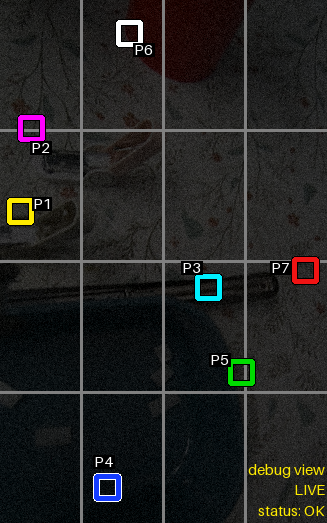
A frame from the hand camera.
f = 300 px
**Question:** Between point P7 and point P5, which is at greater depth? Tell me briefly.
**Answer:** Point P7, I'd say.

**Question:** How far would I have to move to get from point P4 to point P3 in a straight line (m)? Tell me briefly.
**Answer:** Somewhere around 0.18 metres.

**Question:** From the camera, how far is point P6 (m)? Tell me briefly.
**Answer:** 0.35 metres or so.

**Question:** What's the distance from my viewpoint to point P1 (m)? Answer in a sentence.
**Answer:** That's 0.26 metres.

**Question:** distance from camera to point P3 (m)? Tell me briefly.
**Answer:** Approximately 0.26 metres.

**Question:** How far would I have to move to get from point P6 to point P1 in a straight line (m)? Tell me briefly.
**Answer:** Best guess: 0.23 metres.

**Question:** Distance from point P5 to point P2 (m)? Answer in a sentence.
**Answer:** I get 0.29 metres.

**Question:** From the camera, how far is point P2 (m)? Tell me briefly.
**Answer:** Maybe 0.29 metres.

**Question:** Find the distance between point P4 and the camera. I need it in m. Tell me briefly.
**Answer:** 0.21 metres from the camera.

